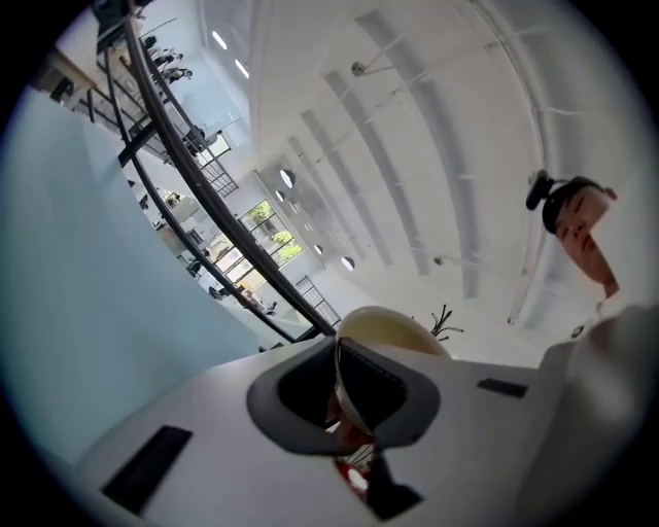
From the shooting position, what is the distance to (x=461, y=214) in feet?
6.98

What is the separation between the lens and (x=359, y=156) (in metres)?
3.21

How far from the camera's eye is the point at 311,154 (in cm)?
440.1

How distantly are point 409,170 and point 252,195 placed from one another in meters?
6.92

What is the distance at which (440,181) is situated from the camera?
2.12 m

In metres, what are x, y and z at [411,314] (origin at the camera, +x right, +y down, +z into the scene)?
(2.168, 1.450, 3.837)

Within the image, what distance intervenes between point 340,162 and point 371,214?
5.650ft

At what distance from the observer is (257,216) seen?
716.8 cm

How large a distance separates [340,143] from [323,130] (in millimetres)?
641

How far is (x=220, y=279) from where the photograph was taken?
25.75 inches

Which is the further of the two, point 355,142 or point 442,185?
point 355,142

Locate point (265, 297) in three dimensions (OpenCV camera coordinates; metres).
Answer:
(-3.364, 1.852, 7.362)

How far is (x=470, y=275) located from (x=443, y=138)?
8.969 feet

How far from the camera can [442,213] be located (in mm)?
2521

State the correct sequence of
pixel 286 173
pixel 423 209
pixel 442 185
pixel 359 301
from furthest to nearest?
pixel 359 301 > pixel 286 173 > pixel 423 209 > pixel 442 185

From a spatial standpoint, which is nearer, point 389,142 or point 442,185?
point 442,185

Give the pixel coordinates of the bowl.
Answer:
(387, 327)

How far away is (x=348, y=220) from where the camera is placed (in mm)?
5396
